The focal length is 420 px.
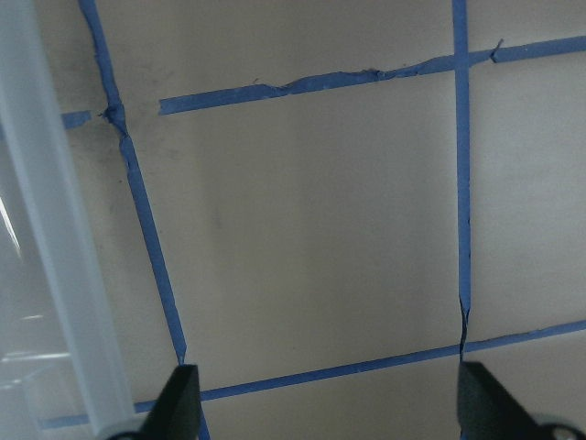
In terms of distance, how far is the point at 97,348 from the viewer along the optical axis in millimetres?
340

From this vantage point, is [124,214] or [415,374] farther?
[415,374]

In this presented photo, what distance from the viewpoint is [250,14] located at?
10.86 inches

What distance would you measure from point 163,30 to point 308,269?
7.84 inches

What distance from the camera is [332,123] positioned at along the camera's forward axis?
304 millimetres

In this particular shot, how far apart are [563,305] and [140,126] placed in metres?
0.381

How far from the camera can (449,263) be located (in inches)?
13.74

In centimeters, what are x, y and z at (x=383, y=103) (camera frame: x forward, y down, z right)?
(30.3, -8.1, 6.1)

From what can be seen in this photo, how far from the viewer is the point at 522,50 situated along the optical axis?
0.988 feet

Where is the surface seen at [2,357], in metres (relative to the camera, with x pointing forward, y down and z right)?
(0.334, 0.111, -0.235)

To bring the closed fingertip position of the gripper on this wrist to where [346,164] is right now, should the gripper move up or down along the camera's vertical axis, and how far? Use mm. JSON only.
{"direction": "up", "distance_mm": 99}

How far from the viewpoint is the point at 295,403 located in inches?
14.86

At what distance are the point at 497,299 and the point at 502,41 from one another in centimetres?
20.8

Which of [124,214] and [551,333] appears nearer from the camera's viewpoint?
[124,214]

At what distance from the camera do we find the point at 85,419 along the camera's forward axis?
1.180ft

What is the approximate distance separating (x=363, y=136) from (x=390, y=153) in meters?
0.025

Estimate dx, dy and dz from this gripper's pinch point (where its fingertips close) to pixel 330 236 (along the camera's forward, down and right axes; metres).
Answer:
(0.171, -0.045, 0.015)

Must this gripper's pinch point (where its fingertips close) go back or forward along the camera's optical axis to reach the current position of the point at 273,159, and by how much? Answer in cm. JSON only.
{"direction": "forward", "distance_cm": 14.8}

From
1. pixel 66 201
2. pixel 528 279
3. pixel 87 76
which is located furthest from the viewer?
pixel 528 279

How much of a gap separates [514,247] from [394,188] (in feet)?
0.388

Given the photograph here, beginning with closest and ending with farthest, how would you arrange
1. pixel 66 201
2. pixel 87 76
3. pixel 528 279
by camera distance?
pixel 87 76 → pixel 66 201 → pixel 528 279

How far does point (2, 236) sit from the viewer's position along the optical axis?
304 mm

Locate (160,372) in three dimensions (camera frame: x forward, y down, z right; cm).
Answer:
(35.3, 13.0, -11.5)

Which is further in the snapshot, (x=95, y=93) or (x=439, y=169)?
(x=439, y=169)

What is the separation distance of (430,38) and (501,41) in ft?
0.170

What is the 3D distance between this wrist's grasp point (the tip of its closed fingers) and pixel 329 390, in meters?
0.238

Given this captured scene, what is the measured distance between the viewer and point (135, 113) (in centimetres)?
28.8
